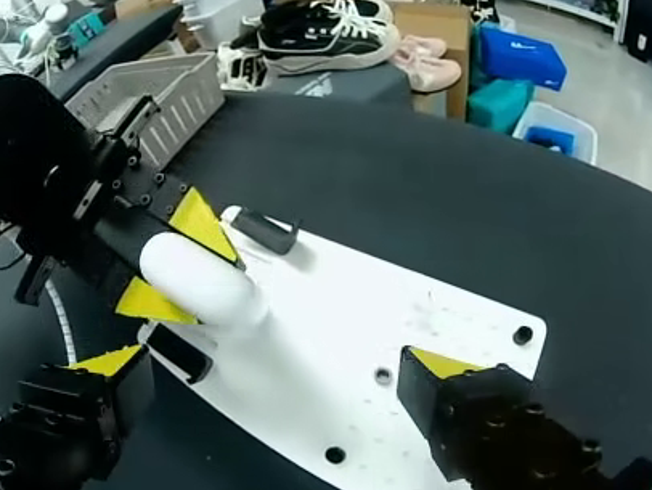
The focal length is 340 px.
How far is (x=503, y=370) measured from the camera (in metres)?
0.077

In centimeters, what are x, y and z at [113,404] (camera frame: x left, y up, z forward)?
(5.1, -4.1, 6.6)

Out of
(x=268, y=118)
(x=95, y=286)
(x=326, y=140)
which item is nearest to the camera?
(x=95, y=286)

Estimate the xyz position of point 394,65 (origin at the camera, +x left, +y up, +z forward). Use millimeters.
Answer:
(-153, 368, 624)

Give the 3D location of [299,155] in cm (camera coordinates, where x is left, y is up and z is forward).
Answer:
(2.7, 9.6, 35.2)

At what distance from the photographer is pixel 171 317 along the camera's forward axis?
0.127 meters

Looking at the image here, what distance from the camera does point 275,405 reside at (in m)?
0.215

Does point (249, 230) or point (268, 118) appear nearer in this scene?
point (249, 230)

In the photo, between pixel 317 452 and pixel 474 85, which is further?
pixel 474 85

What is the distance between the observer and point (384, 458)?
183 millimetres

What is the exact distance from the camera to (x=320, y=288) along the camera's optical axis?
25.7 centimetres

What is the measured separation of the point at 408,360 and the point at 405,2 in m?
1.398

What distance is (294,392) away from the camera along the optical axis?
0.218 metres

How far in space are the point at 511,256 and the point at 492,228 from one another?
29mm

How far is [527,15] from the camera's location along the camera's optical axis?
6.068 feet

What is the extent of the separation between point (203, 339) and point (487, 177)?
28.6cm

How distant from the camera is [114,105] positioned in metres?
0.559

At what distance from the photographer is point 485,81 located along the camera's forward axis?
103.4 cm

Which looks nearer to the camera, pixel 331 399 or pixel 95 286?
pixel 95 286

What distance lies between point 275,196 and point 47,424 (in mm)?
295

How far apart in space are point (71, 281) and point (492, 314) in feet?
1.445

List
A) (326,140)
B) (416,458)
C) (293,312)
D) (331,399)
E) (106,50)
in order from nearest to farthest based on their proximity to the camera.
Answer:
(416,458) < (331,399) < (293,312) < (326,140) < (106,50)

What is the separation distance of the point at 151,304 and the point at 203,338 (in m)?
0.138
